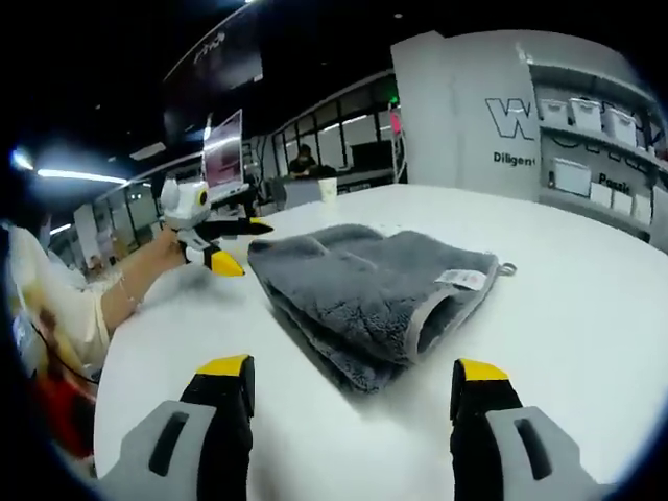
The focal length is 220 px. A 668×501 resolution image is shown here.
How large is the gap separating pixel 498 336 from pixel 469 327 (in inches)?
1.25

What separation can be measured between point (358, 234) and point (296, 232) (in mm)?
178

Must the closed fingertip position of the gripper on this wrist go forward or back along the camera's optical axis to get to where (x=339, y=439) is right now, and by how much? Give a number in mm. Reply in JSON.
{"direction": "back", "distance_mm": 21}

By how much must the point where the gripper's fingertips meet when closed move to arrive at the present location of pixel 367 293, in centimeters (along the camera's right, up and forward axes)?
(0.3, 3.4, 1.2)

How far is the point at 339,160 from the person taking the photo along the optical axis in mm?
4374

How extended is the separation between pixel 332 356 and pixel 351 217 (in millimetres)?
474

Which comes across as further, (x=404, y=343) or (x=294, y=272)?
(x=294, y=272)

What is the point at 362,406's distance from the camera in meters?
0.130

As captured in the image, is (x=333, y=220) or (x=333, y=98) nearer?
(x=333, y=220)

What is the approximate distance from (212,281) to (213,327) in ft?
0.474

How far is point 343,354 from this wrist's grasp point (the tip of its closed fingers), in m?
0.021

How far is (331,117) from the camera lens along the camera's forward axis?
4.027 m

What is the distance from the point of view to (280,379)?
0.158m

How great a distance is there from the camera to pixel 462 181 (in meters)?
2.206

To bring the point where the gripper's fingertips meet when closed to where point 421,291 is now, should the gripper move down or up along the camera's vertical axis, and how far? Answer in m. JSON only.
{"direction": "up", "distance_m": 0.036}

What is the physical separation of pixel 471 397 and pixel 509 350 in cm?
12.5

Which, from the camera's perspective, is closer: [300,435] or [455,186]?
[300,435]

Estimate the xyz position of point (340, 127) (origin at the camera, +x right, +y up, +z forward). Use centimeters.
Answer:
(-10.4, 274.7, 398.6)

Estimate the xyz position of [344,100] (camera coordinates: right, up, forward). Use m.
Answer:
(-0.018, 3.183, 3.565)

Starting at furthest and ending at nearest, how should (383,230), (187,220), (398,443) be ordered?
(383,230)
(187,220)
(398,443)

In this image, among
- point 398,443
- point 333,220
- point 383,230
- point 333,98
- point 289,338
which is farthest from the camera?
point 333,98

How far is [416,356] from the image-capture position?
0.363 ft

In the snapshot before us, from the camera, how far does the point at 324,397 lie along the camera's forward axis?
0.140 m

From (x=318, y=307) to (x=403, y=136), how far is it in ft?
9.148

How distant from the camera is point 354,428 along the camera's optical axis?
11.4cm

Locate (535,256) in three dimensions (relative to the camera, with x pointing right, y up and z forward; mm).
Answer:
(317, 8, 268)

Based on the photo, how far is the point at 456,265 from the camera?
0.242 meters
